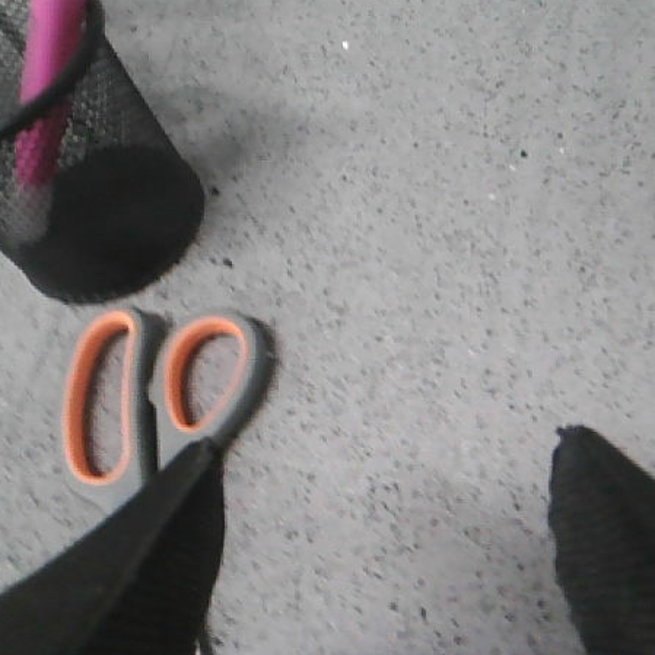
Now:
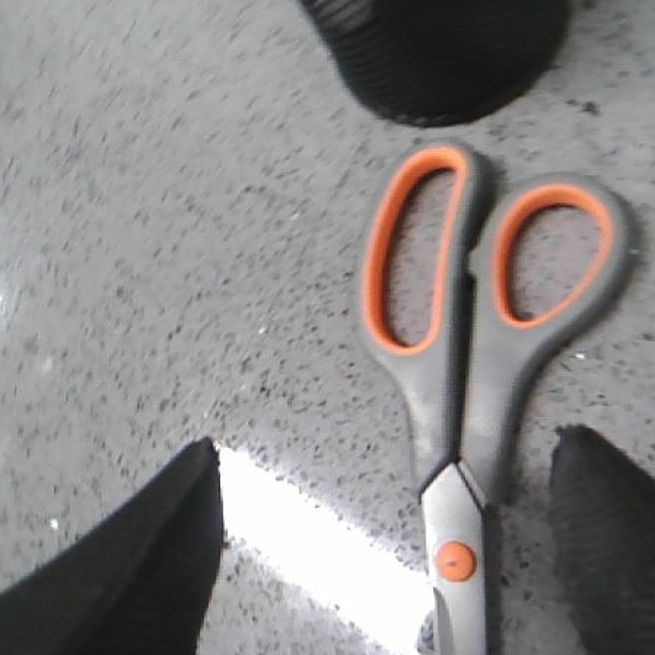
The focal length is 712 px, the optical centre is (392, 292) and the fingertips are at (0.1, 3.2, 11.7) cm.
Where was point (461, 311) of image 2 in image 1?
[148, 435]
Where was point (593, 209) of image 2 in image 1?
[236, 332]
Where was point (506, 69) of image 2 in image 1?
[160, 247]
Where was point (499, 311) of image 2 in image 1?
[175, 424]
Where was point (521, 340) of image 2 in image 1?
[194, 442]
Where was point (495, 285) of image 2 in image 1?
[169, 405]
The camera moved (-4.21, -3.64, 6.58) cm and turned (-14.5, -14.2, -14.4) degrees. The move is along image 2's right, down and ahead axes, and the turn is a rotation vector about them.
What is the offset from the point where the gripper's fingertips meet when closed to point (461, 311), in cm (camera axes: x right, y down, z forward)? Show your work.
In image 1: (148, 435)
Lens distortion: small
With the camera's turn undone = (148, 435) rotated by (14.5, 14.2, 14.4) degrees = (330, 212)
Parallax in x = 330 − 461 = -131 px
Pixels from centre = 330 − 392 = -62 px
Depth = (focal length × move right − pixels from centre × move ahead) / parallax = (712 × (-4.21) − (-62) × 6.58) / (-131) = (-2997.52 − (-407.96)) / (-131) = -2589.56 / (-131) = 19.8 cm
Right of the camera = (x − centre x) × depth / focal length = (461 − 392) × 19.8 / 712 = 1.9 cm
Down from the camera = (y − centre y) × depth / focal length = (311 − 292) × 19.8 / 712 = 0.5 cm
Offset = (right, down, depth) − fingertips = (1.9, 0.5, 19.8) − (0.1, 3.2, 11.7) = (1.8, -2.7, 8.1) cm
Would the fingertips close on that exact spot? no
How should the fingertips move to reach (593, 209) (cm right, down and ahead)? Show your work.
In image 1: (236, 332)
Lens distortion: small
With the camera's turn undone = (236, 332) rotated by (14.5, 14.2, 14.4) degrees = (430, 134)
Parallax in x = 430 − 593 = -163 px
Pixels from centre = 430 − 392 = 38 px
Depth = (focal length × move right − pixels from centre × move ahead) / parallax = (712 × (-4.21) − 38 × 6.58) / (-163) = (-2997.52 − 250.04) / (-163) = -3247.56 / (-163) = 19.9 cm
Right of the camera = (x − centre x) × depth / focal length = (593 − 392) × 19.9 / 712 = 5.6 cm
Down from the camera = (y − centre y) × depth / focal length = (209 − 292) × 19.9 / 712 = -2.3 cm
Offset = (right, down, depth) − fingertips = (5.6, -2.3, 19.9) − (0.1, 3.2, 11.7) = (5.5, -5.5, 8.2) cm
Would the fingertips close on that exact spot? no
